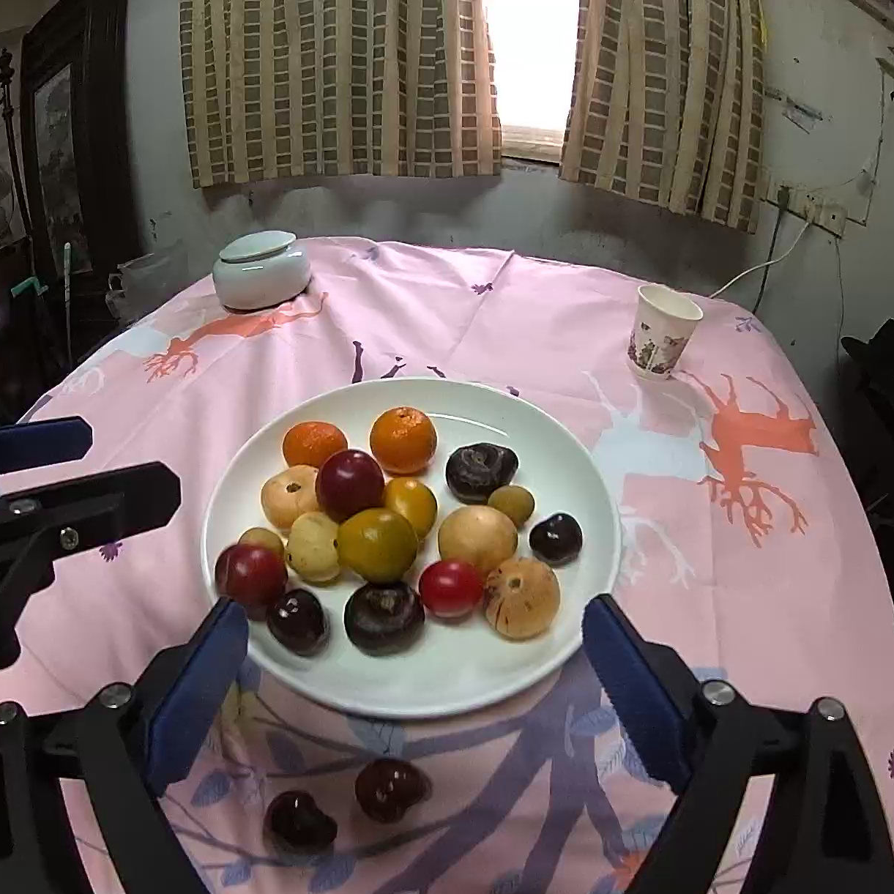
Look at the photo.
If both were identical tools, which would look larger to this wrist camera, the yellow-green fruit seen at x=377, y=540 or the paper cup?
The yellow-green fruit.

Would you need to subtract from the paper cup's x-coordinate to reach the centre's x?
Yes.

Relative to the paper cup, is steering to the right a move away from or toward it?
Toward.

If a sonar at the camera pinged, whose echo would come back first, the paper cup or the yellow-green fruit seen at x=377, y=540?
The yellow-green fruit.

